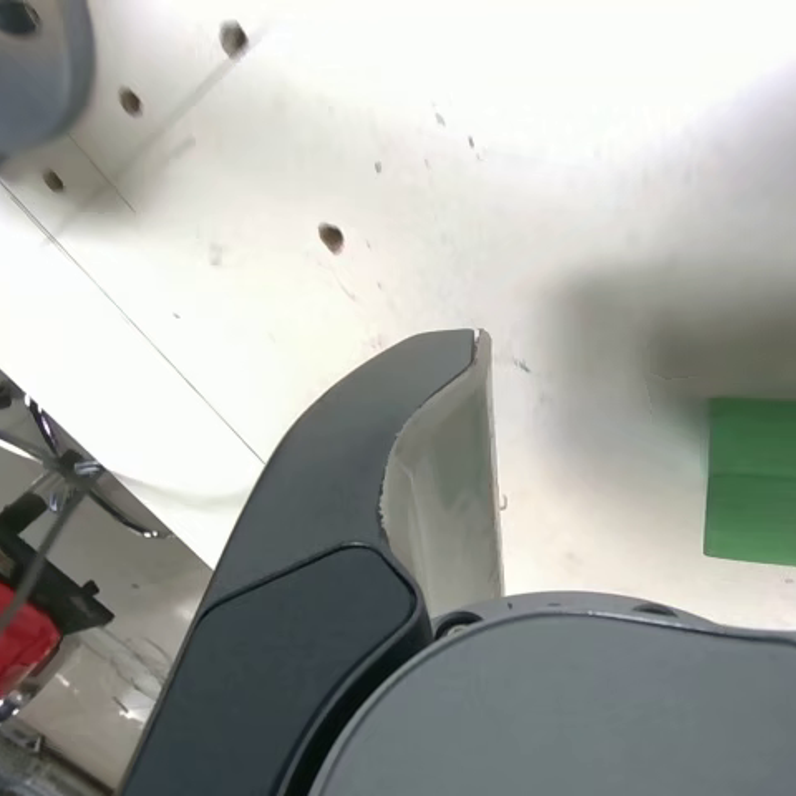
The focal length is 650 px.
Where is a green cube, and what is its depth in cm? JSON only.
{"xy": [780, 481], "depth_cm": 19.1}
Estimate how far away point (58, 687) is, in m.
2.87
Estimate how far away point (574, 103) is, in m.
0.18
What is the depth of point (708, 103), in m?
0.17
